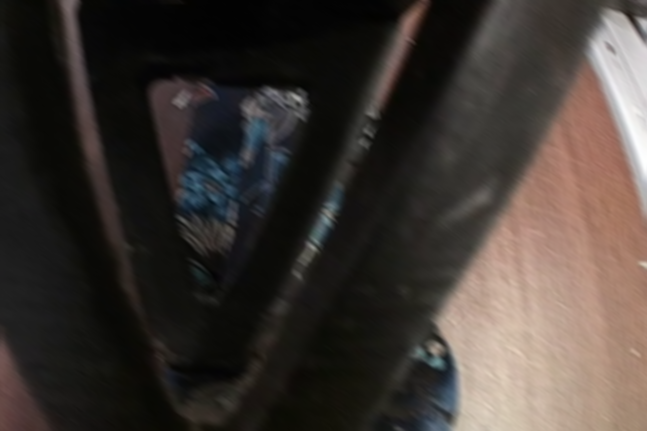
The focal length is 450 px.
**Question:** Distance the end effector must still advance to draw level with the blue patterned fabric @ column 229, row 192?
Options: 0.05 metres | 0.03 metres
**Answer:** 0.05 metres

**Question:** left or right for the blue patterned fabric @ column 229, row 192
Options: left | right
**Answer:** left

